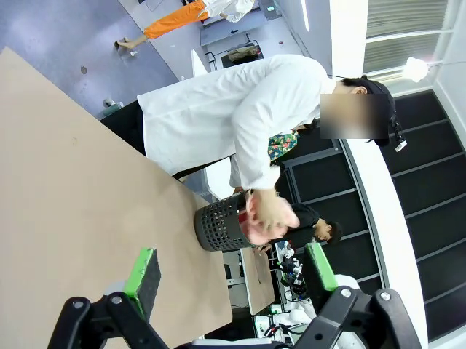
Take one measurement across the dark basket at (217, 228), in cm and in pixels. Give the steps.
Actual span ≈ 20.4 cm
Opposite edges: (218, 201), (226, 251)
Span in pixels = √((226 − 218)² + (251 − 201)²) = 51 px
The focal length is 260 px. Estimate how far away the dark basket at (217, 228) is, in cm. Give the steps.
Distance from the camera = focal length × actual span / span in pixels = 260 × 20.4 / 51 = 104.0 cm
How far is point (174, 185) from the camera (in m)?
0.971
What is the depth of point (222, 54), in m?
5.355
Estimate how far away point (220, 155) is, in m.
0.955
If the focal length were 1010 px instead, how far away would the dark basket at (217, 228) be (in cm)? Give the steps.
Distance from the camera = focal length × actual span / span in pixels = 1010 × 20.4 / 51 = 404.0 cm
